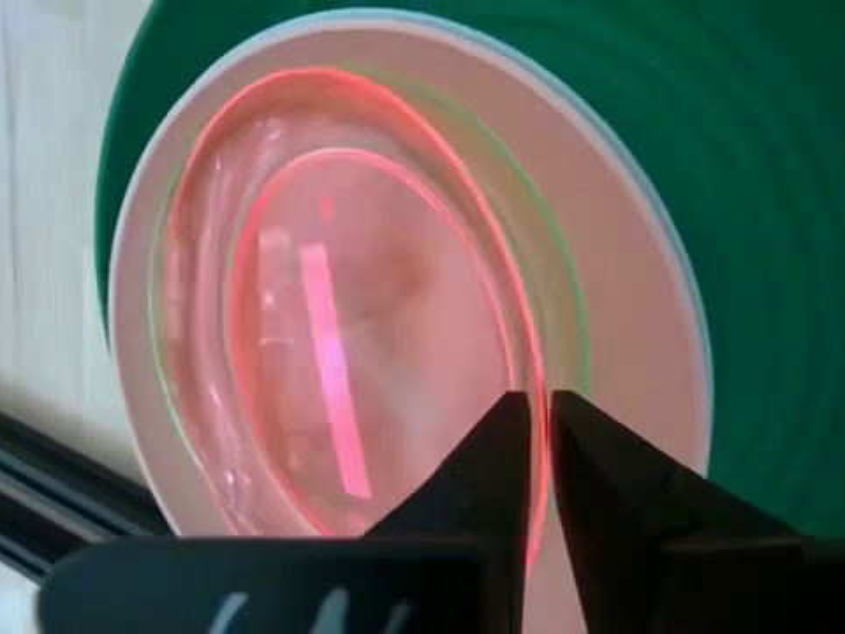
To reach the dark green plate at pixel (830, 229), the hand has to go right.
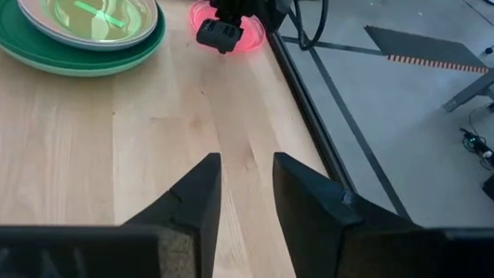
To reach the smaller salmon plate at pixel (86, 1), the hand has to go left.
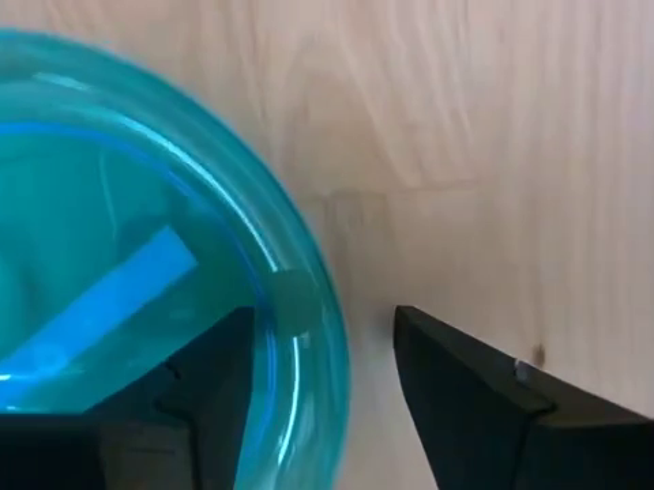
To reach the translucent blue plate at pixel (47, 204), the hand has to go left.
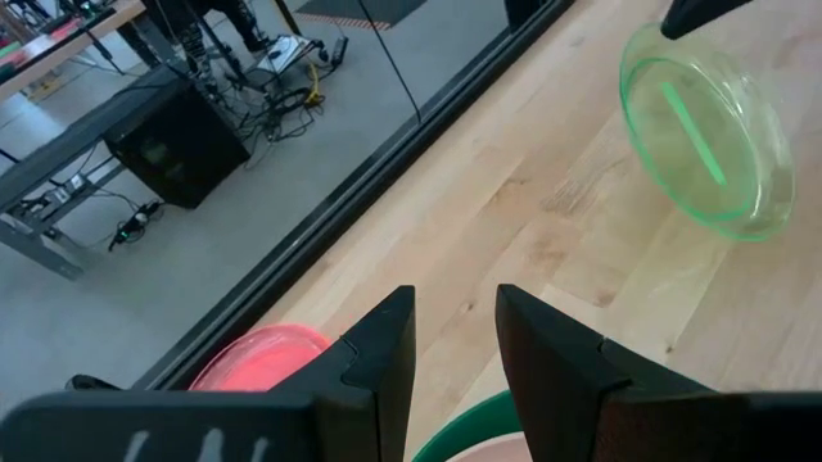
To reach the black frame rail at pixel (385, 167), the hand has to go left.
